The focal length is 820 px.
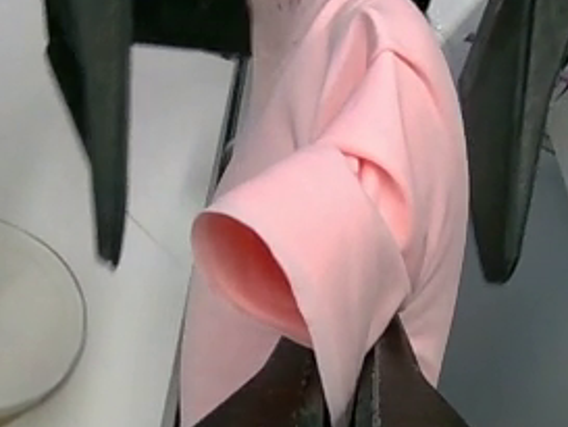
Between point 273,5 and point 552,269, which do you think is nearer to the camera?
point 273,5

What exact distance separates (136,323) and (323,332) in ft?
1.53

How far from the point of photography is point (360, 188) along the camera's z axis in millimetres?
122

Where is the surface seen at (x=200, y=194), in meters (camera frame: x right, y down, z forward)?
(-0.065, -0.015, 0.673)

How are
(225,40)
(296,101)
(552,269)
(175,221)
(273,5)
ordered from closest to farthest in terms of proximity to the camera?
(296,101) < (273,5) < (225,40) < (175,221) < (552,269)

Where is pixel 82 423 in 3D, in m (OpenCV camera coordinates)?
(-0.118, 0.125, 0.499)

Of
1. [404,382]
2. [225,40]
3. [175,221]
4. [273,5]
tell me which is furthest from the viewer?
[175,221]

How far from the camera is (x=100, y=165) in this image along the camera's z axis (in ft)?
0.57

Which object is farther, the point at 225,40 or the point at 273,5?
the point at 225,40

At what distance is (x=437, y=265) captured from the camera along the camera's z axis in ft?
0.46

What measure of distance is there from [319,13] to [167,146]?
542 millimetres

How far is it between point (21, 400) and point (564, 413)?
42.3 cm

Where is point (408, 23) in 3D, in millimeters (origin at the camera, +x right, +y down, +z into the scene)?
(23, -34, 145)

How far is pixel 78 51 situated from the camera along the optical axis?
0.575ft

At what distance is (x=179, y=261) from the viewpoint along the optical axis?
2.014ft

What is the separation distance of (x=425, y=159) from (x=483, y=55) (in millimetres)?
88

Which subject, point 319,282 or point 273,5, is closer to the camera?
point 319,282

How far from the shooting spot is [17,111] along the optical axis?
656 millimetres

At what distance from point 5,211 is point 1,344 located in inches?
4.35

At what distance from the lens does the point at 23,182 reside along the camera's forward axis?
61.1cm

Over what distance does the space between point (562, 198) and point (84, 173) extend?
20.61 inches

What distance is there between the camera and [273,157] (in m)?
0.16

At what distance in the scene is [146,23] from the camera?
8.78 inches
